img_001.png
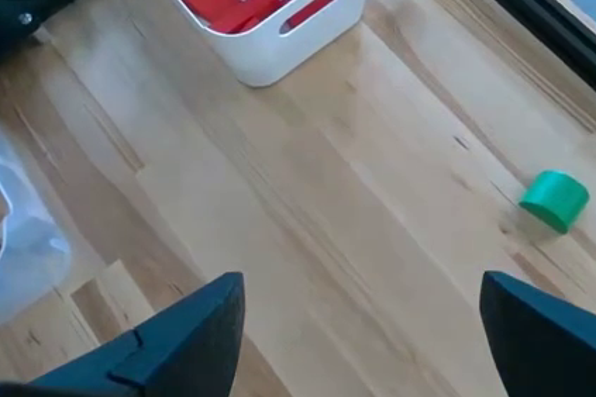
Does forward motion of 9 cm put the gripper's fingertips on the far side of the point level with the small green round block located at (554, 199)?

no

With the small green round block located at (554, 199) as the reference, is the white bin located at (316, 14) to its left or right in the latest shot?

left

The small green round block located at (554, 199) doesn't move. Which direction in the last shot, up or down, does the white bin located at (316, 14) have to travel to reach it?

down

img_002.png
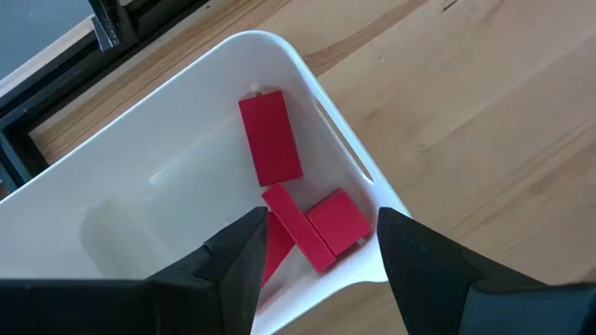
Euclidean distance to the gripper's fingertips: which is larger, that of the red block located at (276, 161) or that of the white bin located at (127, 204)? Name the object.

the white bin

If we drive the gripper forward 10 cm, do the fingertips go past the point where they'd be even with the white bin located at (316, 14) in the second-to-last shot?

no

